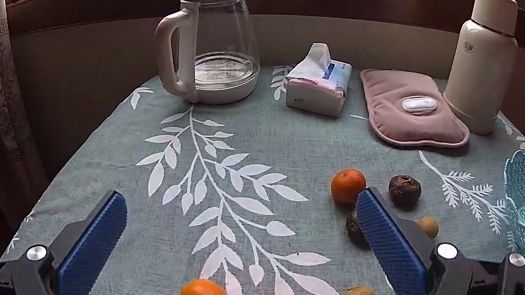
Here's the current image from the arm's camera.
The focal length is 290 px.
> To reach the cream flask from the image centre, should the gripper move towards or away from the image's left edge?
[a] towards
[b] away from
[b]
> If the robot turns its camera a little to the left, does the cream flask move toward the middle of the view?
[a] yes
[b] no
[b]
